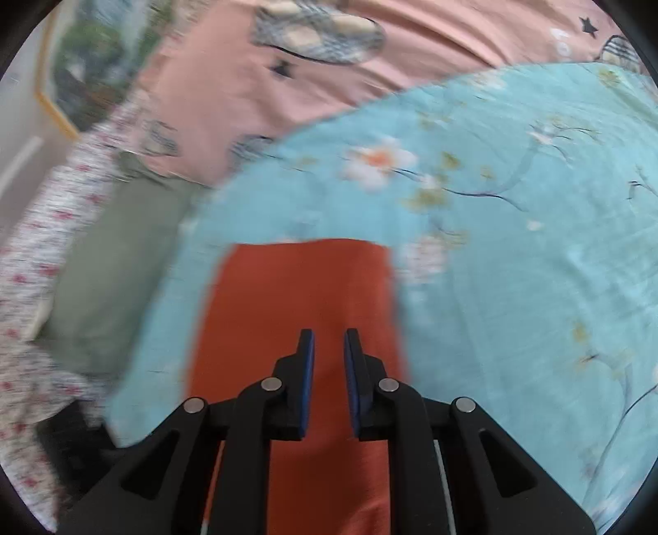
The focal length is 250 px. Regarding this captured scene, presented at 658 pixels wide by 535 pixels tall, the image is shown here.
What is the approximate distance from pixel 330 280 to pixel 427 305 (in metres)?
0.08

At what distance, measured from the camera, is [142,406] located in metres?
0.29

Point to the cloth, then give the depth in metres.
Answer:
[304, 296], 0.201 metres

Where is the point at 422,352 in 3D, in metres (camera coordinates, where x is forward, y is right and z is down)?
(0.167, 0.069, 0.057)

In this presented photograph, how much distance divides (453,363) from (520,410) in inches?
2.33

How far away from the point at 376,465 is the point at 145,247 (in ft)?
2.15

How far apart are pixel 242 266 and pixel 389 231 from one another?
0.521 ft

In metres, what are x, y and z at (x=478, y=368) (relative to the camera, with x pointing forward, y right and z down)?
(0.133, 0.097, 0.060)

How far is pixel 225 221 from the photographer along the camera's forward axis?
453 millimetres

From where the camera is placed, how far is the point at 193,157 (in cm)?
51.0

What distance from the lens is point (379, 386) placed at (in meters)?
0.07

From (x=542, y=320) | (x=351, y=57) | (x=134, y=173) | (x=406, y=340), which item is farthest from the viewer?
(x=134, y=173)

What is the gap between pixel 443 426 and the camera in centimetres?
6.2

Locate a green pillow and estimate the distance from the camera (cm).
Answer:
(115, 254), 48.3 cm

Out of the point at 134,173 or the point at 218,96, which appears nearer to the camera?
the point at 218,96

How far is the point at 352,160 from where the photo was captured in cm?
32.2

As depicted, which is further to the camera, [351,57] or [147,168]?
[147,168]

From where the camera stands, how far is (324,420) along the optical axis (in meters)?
0.14

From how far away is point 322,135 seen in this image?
1.241 feet

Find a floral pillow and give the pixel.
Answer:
[37,263]
